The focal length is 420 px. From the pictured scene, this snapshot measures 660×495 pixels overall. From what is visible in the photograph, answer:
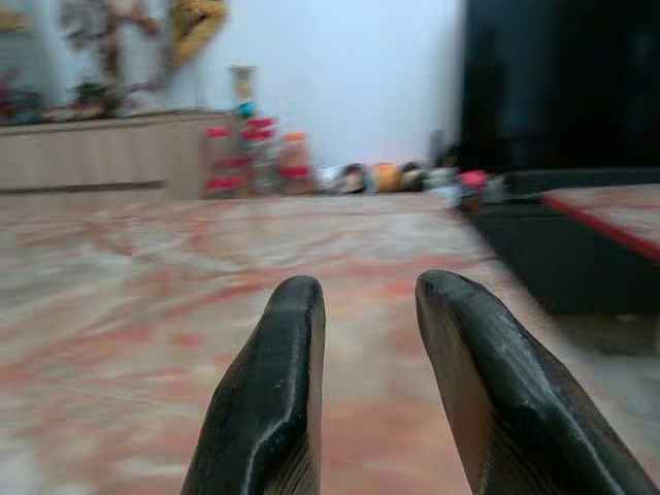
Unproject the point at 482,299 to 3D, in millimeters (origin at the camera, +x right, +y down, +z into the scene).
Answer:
(28, 10, 77)

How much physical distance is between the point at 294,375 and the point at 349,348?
242 mm

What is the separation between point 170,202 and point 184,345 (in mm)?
553

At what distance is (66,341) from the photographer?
0.327 m

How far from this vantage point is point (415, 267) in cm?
43.7

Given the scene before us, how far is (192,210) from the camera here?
771 mm

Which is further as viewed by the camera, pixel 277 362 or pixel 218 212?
pixel 218 212

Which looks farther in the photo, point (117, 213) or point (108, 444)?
point (117, 213)

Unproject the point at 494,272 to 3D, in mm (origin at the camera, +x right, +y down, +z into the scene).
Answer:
(166, 28, 417)

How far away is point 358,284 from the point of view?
404 mm

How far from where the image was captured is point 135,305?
38.4 centimetres

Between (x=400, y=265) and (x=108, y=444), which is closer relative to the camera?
(x=108, y=444)

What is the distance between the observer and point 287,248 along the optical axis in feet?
1.704

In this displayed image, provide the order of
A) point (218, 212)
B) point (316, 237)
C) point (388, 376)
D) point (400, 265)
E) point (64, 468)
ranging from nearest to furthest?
point (64, 468) < point (388, 376) < point (400, 265) < point (316, 237) < point (218, 212)

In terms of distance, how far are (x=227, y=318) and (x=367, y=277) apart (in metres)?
0.143

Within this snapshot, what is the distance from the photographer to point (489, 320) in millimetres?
71

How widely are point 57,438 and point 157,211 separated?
0.591 metres

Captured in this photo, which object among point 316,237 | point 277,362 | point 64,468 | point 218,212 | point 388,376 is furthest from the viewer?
point 218,212

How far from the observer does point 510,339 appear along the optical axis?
0.217ft

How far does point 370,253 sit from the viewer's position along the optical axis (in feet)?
1.592

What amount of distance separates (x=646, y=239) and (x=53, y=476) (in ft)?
1.936

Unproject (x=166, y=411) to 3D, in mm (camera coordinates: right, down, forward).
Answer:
(-95, 97, 242)

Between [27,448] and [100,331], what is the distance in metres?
0.126
